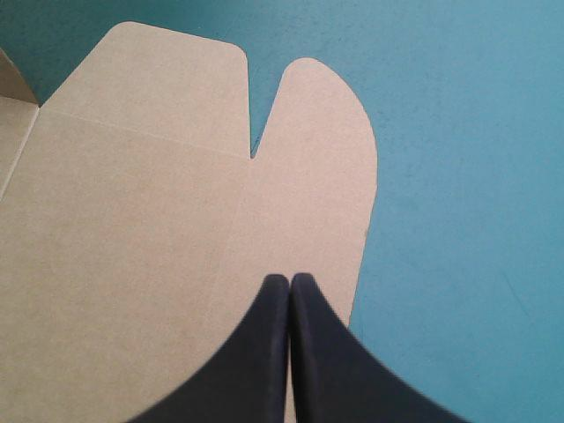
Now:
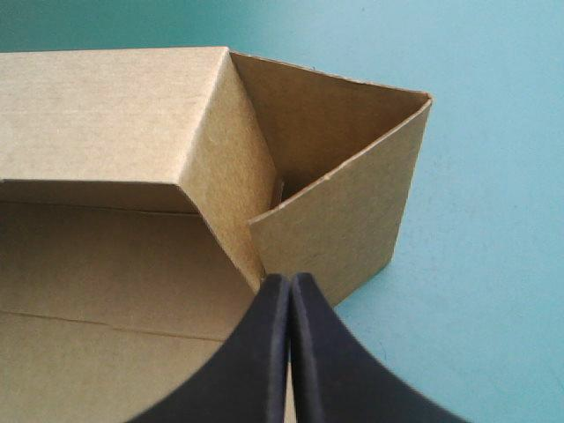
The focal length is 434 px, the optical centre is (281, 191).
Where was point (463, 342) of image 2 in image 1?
[428, 244]
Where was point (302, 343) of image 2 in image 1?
on the gripper
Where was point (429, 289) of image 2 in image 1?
[402, 193]
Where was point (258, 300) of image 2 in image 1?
on the gripper
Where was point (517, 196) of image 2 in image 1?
[500, 113]
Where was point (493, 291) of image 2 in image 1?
[463, 200]
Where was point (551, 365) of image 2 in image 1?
[506, 271]
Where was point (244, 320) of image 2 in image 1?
on the gripper
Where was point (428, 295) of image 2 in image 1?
[401, 199]
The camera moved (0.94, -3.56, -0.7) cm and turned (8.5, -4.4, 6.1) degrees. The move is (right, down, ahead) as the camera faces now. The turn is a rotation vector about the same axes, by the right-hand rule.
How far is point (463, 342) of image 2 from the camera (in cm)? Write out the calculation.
Match in image 1: (428, 244)
Lens distortion: small
With the camera's turn undone = (428, 244) rotated by (-8.5, 4.4, -6.1) degrees = (480, 295)
Disparity in y = 295 - 342 = -47 px
Pixels from centre = 295 - 191 = 104 px
Depth = (focal length * move down - pixels from centre * move ahead) / disparity = (434 * (-3.56) - 104 * (-0.7)) / (-47) = (-1545.04 - (-72.8)) / (-47) = -1472.24 / (-47) = 31.3 cm
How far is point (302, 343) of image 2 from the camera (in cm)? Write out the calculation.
Match in image 1: it moves with the camera, so can't triangulate
Estimated depth ~ 8.6 cm
